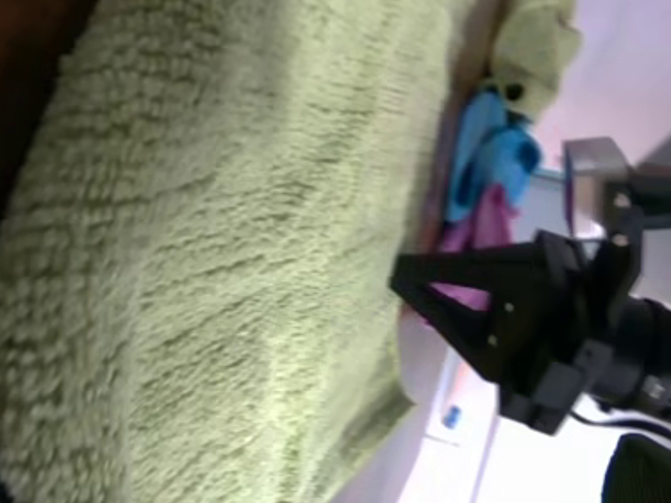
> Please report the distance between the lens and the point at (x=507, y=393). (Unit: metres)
0.282 metres, roughly.
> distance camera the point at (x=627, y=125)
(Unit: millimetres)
It's about 1502 millimetres away.
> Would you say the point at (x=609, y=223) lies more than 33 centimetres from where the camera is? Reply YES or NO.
NO.
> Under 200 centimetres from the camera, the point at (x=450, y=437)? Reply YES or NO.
NO.
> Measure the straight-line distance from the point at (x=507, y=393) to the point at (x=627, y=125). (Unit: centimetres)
About 144.9 centimetres.
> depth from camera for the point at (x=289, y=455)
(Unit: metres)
I'd say 0.210 metres.
